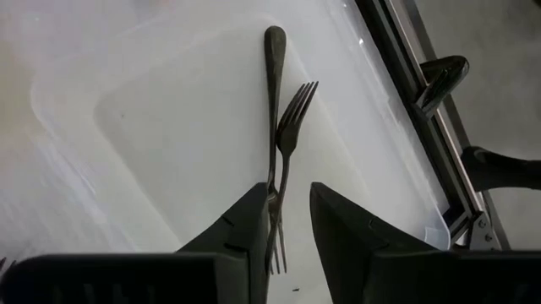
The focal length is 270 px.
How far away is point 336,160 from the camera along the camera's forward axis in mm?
261

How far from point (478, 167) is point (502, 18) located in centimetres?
91.6

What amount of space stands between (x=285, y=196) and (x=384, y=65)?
6.57 inches

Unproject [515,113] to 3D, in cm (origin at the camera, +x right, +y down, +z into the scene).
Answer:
(148.1, -23.0, 164.2)

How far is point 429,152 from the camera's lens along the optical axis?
29.7cm

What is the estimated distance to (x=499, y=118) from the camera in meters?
1.598

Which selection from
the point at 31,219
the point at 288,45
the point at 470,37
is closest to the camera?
the point at 31,219

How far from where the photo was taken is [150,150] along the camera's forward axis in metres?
0.206

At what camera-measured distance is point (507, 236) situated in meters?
1.669

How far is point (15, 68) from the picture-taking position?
17.8cm

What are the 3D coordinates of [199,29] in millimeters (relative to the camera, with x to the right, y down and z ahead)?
(-56, -97, 217)

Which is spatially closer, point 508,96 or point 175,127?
point 175,127

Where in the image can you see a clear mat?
(153, 143)

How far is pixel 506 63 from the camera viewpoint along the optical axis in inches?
63.24

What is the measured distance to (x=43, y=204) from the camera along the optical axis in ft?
0.602

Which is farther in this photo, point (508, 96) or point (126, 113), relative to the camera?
point (508, 96)

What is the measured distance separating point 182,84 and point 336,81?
0.460ft

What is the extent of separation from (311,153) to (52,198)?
20.0 cm
